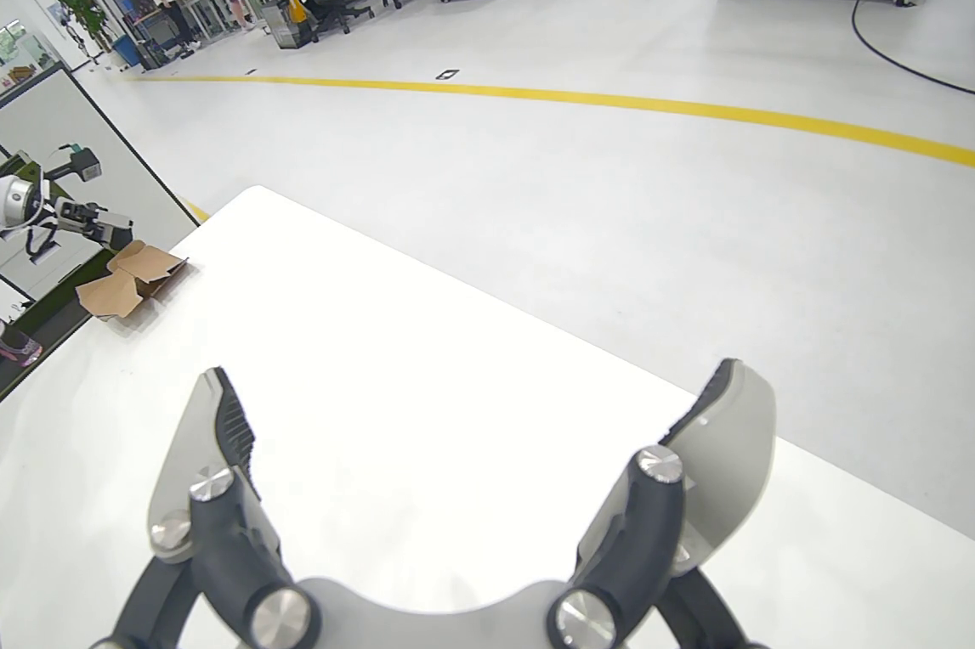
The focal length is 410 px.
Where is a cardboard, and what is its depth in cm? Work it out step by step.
Location: (138, 270)
Opposite edges: (90, 312), (162, 251)
Span in pixels = sqrt((162 - 90)^2 + (312 - 251)^2) = 94 px
Real span ≈ 13.7 cm
Distance = focal length * real span / span in pixels = 410 * 13.7 / 94 = 59.8 cm
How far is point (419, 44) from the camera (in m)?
2.103
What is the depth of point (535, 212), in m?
1.417
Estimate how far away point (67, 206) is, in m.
0.605
